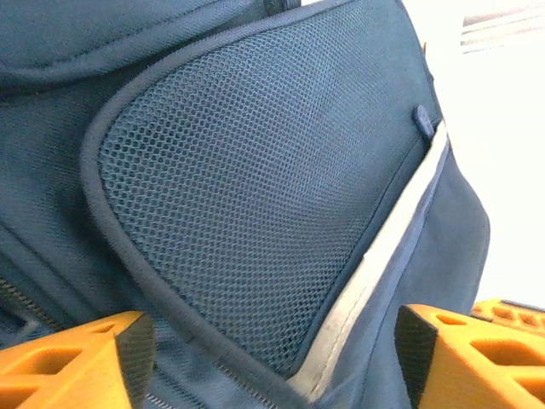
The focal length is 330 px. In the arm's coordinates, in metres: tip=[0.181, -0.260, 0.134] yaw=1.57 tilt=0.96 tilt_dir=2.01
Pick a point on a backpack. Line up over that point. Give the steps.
Backpack: pixel (232, 169)
Where the gripper would land: (254, 320)
Gap right in the image ≈ 0.002 m
Gap up in the image ≈ 0.044 m
Image right, in the arm's axes = (cos(yaw), sin(yaw)) = (cos(1.57), sin(1.57)) = (0.001, 1.000)
Image up, in the arm's axes = (-sin(yaw), cos(yaw)) = (-1.000, 0.001)
Move = gap right × image right + gap up × image up = 0.002 × (0.001, 1.000) + 0.044 × (-1.000, 0.001) = (-0.044, 0.002) m
Target = tip + move = (0.181, -0.260) + (-0.044, 0.002) = (0.137, -0.258) m
Length of the move = √((-0.044)² + 0.002²) = 0.044 m
Lined up already (within 0.02 m)? 0.044 ≥ 0.02, so no
